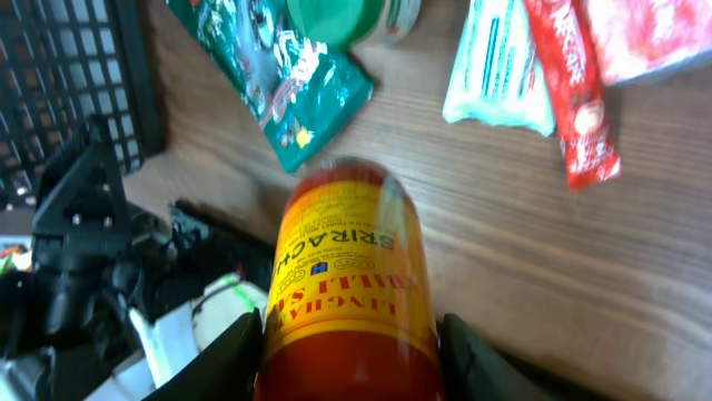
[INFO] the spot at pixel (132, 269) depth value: 37.6 cm
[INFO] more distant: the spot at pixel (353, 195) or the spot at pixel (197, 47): the spot at pixel (197, 47)
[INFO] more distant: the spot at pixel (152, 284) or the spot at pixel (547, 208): the spot at pixel (152, 284)
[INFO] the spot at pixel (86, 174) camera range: 28.1 cm
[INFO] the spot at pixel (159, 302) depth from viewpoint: 40.3 cm
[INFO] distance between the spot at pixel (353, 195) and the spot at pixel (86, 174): 27.3 cm
